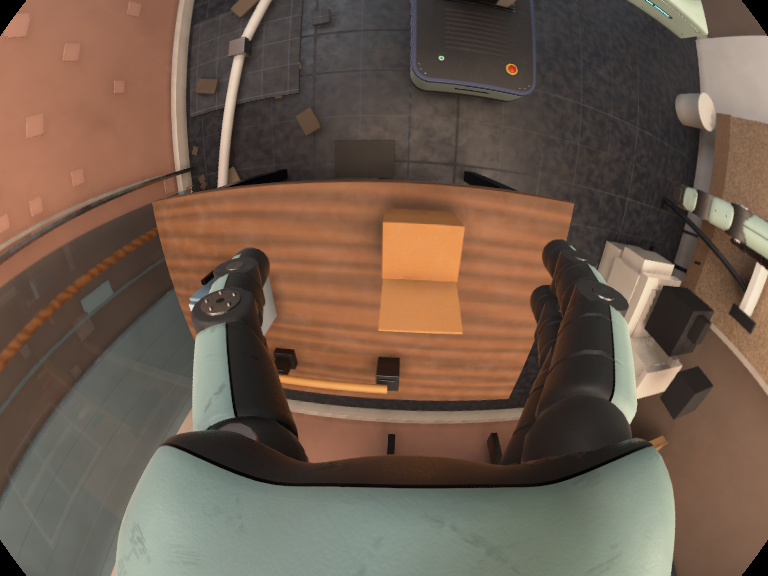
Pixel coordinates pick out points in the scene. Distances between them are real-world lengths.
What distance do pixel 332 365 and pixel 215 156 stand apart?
1.282m

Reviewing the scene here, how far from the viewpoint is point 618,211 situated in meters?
1.162

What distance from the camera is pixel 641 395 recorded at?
924mm

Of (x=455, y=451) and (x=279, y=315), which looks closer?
(x=279, y=315)

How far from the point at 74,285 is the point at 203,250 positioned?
0.542 metres

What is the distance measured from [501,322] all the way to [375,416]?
66.06 inches

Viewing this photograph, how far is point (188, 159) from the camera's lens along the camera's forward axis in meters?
1.174

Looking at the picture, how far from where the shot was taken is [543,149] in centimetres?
107.7

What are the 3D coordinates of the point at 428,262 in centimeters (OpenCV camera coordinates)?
(7.3, -4.2, 44.9)

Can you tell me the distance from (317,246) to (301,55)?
1099mm

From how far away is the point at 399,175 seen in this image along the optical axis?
3.980 ft

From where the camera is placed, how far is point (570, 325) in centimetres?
7.0

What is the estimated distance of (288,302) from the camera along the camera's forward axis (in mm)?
628

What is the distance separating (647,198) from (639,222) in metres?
0.167

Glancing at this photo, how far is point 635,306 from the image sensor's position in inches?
39.30

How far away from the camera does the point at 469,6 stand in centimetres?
60.7

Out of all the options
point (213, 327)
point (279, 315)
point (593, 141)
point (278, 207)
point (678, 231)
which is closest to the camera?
point (213, 327)

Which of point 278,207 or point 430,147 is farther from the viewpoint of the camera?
point 430,147

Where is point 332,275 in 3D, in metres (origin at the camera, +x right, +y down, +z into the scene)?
(-0.110, -0.027, 0.585)

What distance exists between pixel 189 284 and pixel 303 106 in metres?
0.959

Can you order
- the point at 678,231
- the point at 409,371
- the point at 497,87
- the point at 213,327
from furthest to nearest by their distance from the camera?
the point at 678,231 > the point at 497,87 > the point at 409,371 > the point at 213,327

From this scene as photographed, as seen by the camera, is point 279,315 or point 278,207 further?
point 279,315

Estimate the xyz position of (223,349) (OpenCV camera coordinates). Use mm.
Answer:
(-47, 18, 70)
